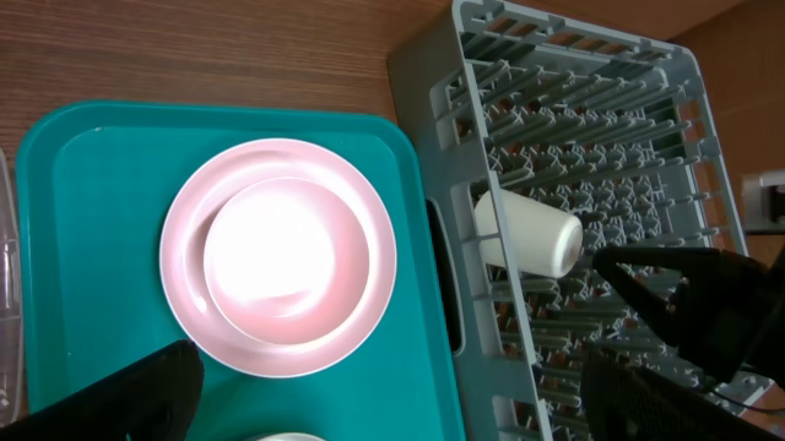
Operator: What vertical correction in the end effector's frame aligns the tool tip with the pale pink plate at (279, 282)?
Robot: Down: 11.1 centimetres
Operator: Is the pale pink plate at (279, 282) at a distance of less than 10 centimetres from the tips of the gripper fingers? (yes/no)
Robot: No
